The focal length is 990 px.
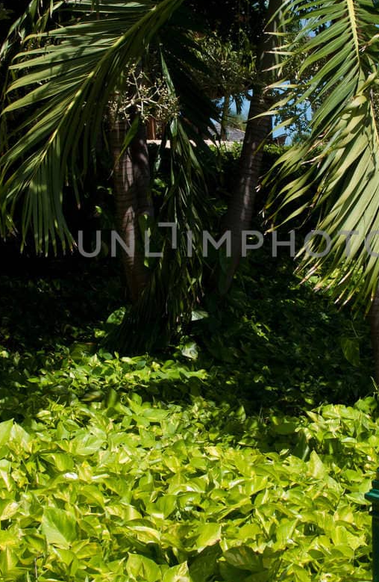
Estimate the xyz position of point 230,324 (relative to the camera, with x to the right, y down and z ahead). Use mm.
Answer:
(289, 235, 6997)

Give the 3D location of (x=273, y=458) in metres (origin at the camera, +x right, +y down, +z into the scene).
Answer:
(0.37, 0.74, 4.41)

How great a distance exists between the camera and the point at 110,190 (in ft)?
29.4

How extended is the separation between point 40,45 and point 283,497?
3.32 metres

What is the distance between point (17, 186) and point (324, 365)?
2976mm

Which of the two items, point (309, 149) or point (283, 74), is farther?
point (283, 74)

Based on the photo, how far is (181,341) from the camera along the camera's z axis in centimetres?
673

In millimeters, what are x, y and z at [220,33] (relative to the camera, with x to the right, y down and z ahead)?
(271, -2261, 8588)

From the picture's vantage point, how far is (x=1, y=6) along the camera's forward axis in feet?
20.6

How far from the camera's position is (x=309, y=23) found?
439 centimetres

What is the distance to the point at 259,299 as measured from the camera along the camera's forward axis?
839 centimetres

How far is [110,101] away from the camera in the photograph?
569cm

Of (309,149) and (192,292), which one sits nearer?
(309,149)

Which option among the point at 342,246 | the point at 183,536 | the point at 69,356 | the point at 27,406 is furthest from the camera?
the point at 69,356

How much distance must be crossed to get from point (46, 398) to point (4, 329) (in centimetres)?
198

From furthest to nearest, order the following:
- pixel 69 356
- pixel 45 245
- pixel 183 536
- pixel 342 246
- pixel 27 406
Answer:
pixel 69 356 > pixel 27 406 > pixel 45 245 > pixel 342 246 > pixel 183 536

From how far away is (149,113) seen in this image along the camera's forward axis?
6.04m

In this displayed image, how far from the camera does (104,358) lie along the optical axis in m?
6.60

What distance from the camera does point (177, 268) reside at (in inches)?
249

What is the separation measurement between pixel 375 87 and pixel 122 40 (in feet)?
4.12

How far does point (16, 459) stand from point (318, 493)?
4.60ft

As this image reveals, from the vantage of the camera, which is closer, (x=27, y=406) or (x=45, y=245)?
(x=45, y=245)

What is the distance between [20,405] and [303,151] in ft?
7.99
